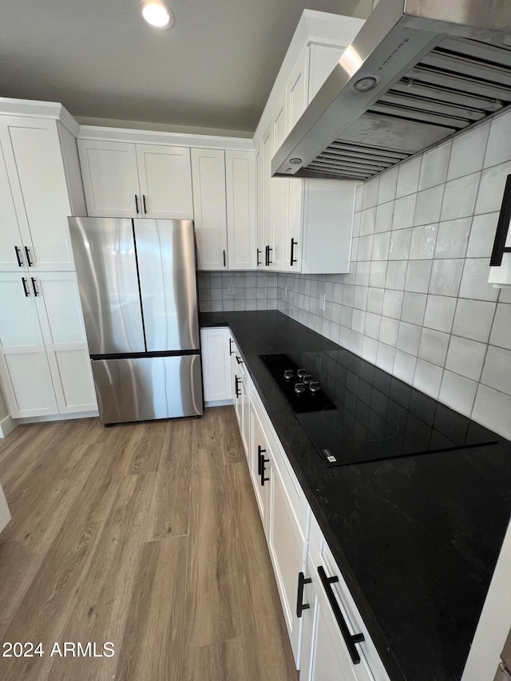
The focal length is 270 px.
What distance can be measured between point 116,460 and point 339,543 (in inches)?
79.7

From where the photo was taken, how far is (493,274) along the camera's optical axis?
527 millimetres

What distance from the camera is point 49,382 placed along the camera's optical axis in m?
2.45

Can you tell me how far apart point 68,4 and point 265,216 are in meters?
1.53

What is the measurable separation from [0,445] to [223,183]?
2.99 m

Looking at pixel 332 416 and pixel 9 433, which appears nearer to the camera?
pixel 332 416

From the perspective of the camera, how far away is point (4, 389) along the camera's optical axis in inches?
94.0

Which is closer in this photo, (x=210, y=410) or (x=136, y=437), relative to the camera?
(x=136, y=437)

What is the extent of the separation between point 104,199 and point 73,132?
501 millimetres

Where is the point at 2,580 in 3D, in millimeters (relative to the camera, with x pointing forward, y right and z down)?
(1268, -1187, 1129)

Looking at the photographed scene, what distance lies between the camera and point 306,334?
2.09 m

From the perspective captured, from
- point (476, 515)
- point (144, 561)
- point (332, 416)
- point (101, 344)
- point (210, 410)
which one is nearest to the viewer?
point (476, 515)

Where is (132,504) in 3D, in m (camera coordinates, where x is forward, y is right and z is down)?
(1.66, -0.76, 1.01)

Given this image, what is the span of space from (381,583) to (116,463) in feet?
6.79

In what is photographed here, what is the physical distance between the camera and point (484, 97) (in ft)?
2.29

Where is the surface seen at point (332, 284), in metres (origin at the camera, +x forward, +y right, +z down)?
(1.81, 0.52, -0.38)

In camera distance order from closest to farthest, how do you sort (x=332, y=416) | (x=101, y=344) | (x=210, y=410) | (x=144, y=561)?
(x=332, y=416)
(x=144, y=561)
(x=101, y=344)
(x=210, y=410)

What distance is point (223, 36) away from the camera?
1.58 metres

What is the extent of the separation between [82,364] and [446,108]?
286cm

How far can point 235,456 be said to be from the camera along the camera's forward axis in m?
2.08

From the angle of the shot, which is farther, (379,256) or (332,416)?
(379,256)

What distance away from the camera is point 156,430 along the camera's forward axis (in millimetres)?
2439

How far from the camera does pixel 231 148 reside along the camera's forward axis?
8.01 feet
